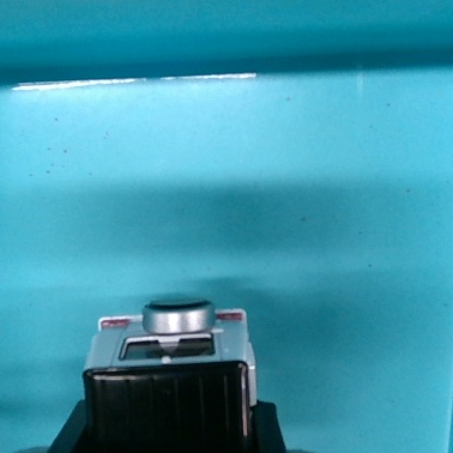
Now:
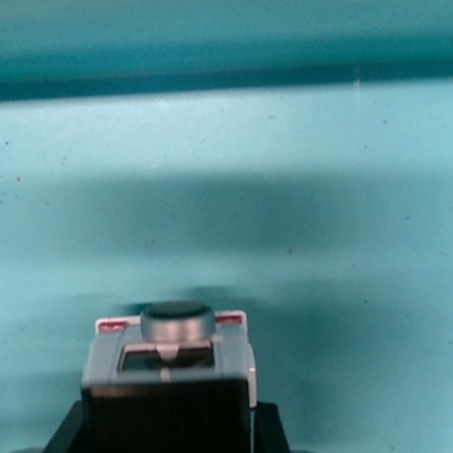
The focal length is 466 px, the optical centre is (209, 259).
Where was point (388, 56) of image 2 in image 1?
[393, 47]
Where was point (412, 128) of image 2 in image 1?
[413, 111]
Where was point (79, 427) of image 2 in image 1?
on the gripper
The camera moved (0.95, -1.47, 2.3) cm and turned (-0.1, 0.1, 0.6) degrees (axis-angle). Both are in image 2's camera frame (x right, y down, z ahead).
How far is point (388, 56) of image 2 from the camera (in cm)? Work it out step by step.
Match in image 1: (393, 47)
Lens distortion: small
With the camera's turn undone = (393, 47) rotated by (0.1, -0.1, -0.6) degrees = (390, 44)
Shift in y = 44 - 56 = -12 px
Pixels from centre = 44 - 259 = -215 px
Depth = (focal length * move down - pixels from centre * move ahead) / shift = (466 * (-1.47) - (-215) * 2.3) / (-12) = (-685.02 - (-494.5)) / (-12) = -190.52 / (-12) = 15.9 cm
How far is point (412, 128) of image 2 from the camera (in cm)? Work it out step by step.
Match in image 1: (413, 111)
Lens distortion: small
With the camera's turn undone = (413, 111) rotated by (0.1, -0.1, -0.6) degrees = (411, 108)
Shift in y = 108 - 128 = -20 px
Pixels from centre = 108 - 259 = -151 px
Depth = (focal length * move down - pixels from centre * move ahead) / shift = (466 * (-1.47) - (-151) * 2.3) / (-20) = (-685.02 - (-347.3)) / (-20) = -337.72 / (-20) = 16.9 cm
